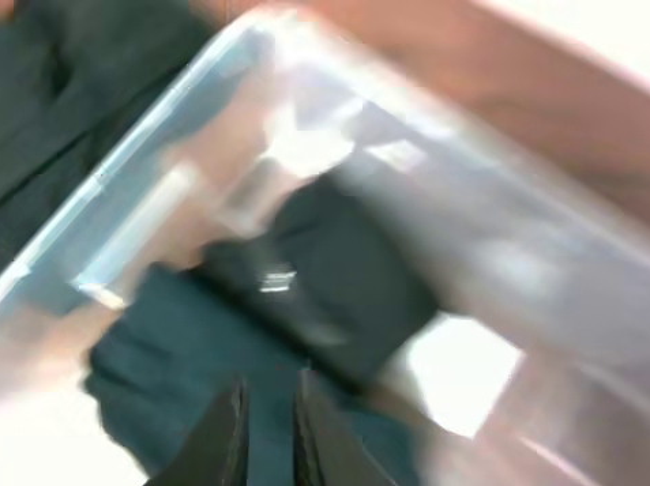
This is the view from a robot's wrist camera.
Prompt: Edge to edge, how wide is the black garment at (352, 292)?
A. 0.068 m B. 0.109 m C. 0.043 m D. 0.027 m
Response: B.

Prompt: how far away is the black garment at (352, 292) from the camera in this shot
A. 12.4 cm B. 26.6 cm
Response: B.

